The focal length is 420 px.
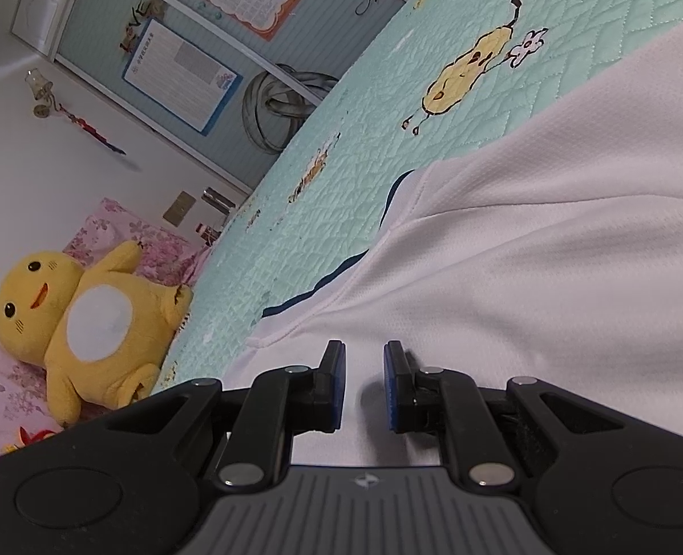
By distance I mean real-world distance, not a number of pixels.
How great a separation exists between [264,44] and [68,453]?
2.075 meters

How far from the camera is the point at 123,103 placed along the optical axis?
202.8 centimetres

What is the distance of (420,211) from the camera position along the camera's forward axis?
0.603 ft

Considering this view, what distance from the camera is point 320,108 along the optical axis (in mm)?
1001

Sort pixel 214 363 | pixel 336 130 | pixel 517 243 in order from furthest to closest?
pixel 336 130 → pixel 214 363 → pixel 517 243

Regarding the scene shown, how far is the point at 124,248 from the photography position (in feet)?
3.844

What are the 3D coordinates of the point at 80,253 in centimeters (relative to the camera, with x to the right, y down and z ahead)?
(-93.8, -7.1, 132.4)

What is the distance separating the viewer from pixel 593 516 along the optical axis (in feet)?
0.137

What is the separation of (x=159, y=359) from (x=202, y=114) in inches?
58.61

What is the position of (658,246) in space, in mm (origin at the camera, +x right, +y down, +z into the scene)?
(71, -6, 76)

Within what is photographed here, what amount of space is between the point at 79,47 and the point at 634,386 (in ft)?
8.725

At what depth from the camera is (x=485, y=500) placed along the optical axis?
0.050 m

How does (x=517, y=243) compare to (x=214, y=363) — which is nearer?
(x=517, y=243)

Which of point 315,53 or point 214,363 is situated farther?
point 315,53

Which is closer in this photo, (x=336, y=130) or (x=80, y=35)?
(x=336, y=130)

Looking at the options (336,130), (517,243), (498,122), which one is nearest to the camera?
(517,243)

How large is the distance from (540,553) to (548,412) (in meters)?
0.034

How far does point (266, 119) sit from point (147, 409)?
7.051 feet

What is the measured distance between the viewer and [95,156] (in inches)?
69.22

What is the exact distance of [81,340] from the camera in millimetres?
955

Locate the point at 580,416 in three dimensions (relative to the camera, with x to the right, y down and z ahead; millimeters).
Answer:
(45, 27, 69)

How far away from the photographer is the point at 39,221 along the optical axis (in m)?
1.392
